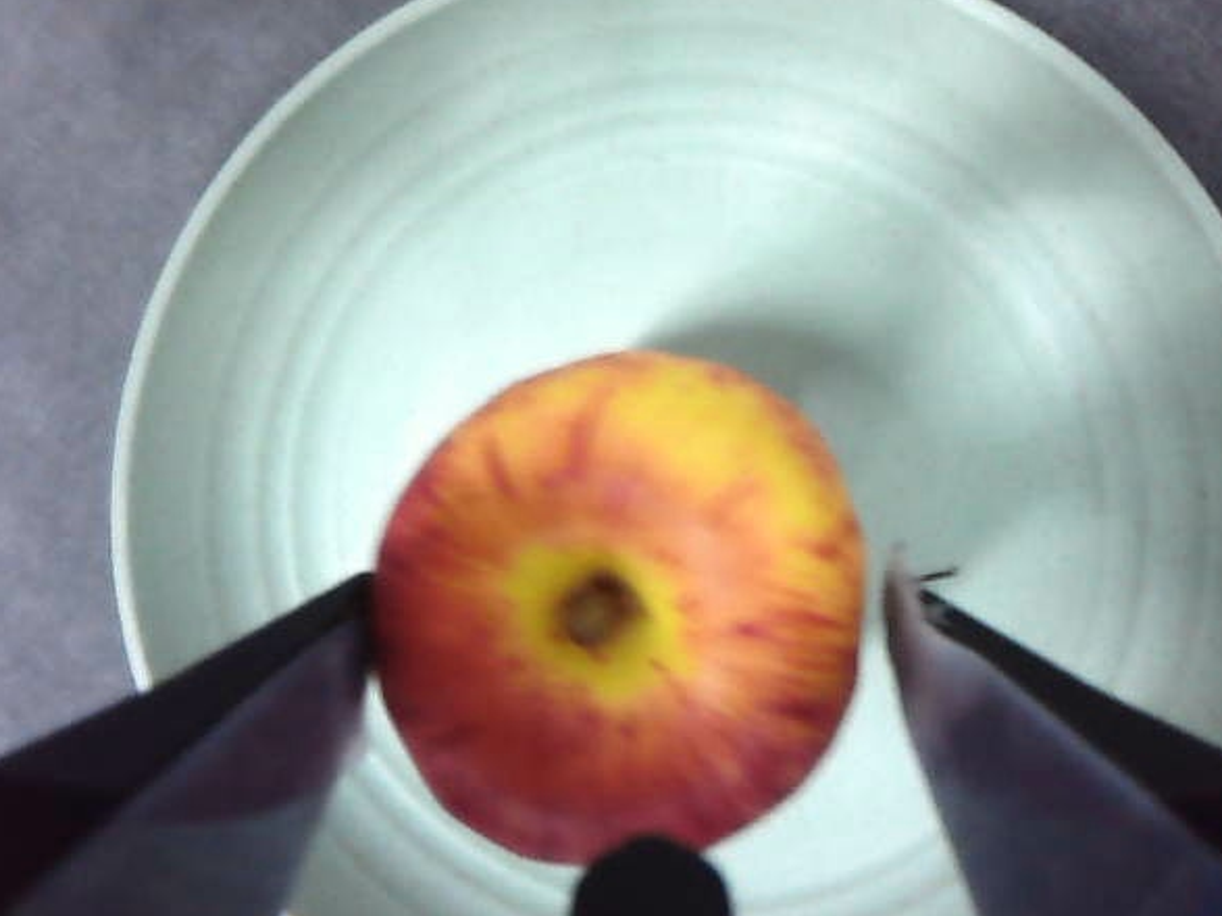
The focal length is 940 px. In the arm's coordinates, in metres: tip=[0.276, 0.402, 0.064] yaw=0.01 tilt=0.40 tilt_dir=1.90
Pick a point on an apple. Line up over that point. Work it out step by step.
Apple: pixel (621, 608)
Spot straight below the gripper: (636, 598)
Gap right in the picture ≈ 0.001 m
Gap up in the picture ≈ 0.003 m
Picture right, in the arm's axes = (cos(yaw), sin(yaw)) = (cos(0.01), sin(0.01)) = (1.000, 0.010)
Picture up, in the arm's axes = (-sin(yaw), cos(yaw)) = (-0.010, 1.000)
Move = gap right · picture right + gap up · picture up = 0.001 · (1.000, 0.010) + 0.003 · (-0.010, 1.000) = (0.001, 0.003) m
Goal = tip + move = (0.276, 0.402) + (0.001, 0.003) = (0.277, 0.405) m
Distance to move = √(0.001² + 0.003²) = 0.003 m
Lined up before the move (within 0.02 m)? 0.003 < 0.02, so yes
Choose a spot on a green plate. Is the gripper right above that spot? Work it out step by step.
Green plate: pixel (579, 171)
Spot straight below the gripper: (636, 598)
Gap right in the picture ≈ -0.017 m
Gap up in the picture ≈ 0.073 m
Picture right, in the arm's axes = (cos(yaw), sin(yaw)) = (cos(0.01), sin(0.01)) = (1.000, 0.010)
Picture up, in the arm's axes = (-sin(yaw), cos(yaw)) = (-0.010, 1.000)
Move = gap right · picture right + gap up · picture up = -0.017 · (1.000, 0.010) + 0.073 · (-0.010, 1.000) = (-0.018, 0.073) m
Goal = tip + move = (0.276, 0.402) + (-0.018, 0.073) = (0.258, 0.475) m
Distance to move = √((-0.018)² + 0.073²) = 0.075 m
Lined up (within 0.02 m)? 0.075 ≥ 0.02, so no
